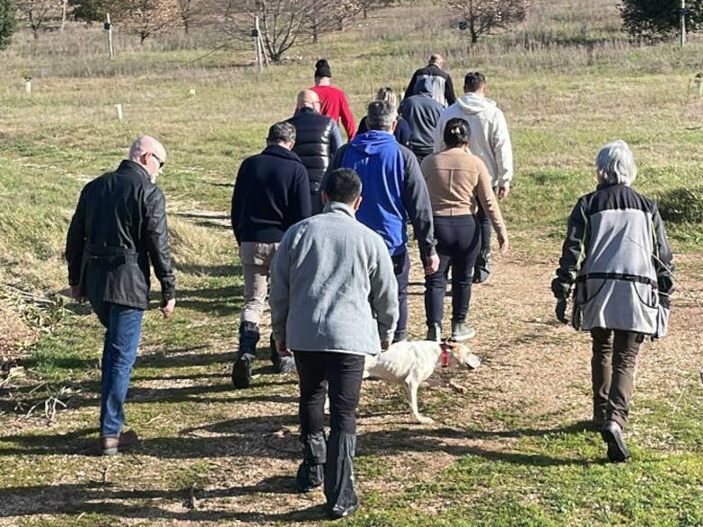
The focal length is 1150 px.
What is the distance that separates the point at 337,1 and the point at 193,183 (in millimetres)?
26051

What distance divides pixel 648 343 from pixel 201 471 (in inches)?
145

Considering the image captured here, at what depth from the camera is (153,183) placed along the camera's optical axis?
664 cm

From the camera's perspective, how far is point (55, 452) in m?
6.78

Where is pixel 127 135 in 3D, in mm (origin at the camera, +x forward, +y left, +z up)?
(21194, 4104, 2357)

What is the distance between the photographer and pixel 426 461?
6374 millimetres

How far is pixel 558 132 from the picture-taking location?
18776 millimetres

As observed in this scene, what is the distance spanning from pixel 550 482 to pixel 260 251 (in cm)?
274

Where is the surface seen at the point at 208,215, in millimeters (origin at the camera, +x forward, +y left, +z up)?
(14525, 1799, 611)

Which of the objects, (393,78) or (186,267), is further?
(393,78)

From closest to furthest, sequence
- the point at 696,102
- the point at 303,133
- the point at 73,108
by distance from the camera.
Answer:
the point at 303,133, the point at 696,102, the point at 73,108

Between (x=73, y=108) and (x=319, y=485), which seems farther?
(x=73, y=108)

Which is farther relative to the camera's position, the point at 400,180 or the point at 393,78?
the point at 393,78

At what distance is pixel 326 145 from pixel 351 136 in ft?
3.13

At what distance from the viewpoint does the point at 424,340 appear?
303 inches

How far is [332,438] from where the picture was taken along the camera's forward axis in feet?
18.3

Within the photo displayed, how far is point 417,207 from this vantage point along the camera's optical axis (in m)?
7.34

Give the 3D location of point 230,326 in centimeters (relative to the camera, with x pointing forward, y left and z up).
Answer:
(947, 100, -52)

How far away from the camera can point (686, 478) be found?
19.4 ft

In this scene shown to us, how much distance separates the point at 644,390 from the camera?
740cm

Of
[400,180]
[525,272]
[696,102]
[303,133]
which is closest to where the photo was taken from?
[400,180]

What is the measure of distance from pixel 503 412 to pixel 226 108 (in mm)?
18879

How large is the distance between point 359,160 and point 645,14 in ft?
85.8
